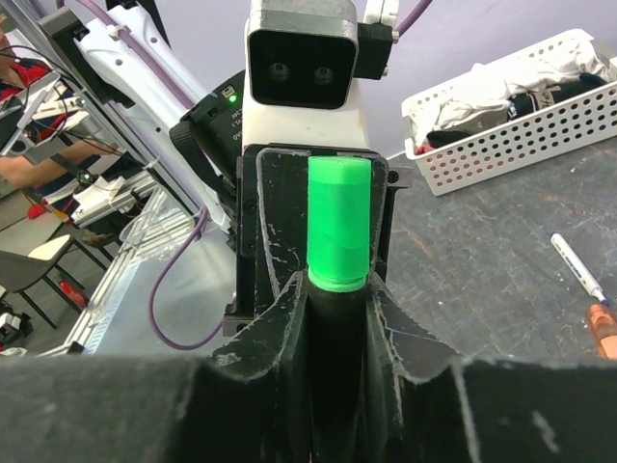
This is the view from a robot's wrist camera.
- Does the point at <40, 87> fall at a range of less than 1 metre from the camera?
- yes
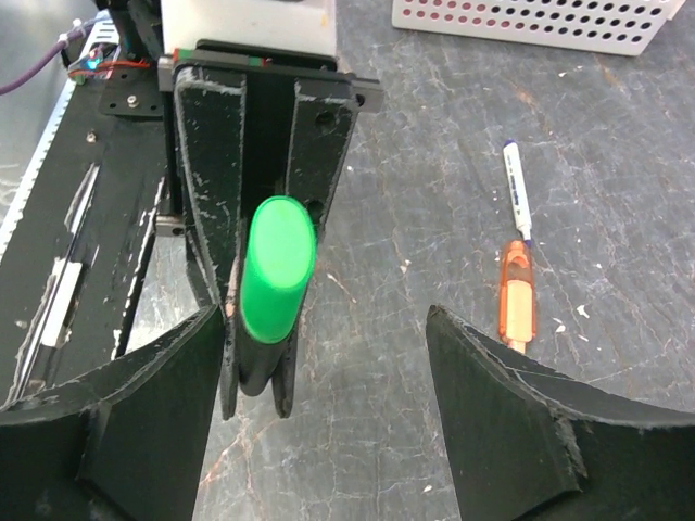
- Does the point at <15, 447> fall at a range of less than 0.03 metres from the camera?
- no
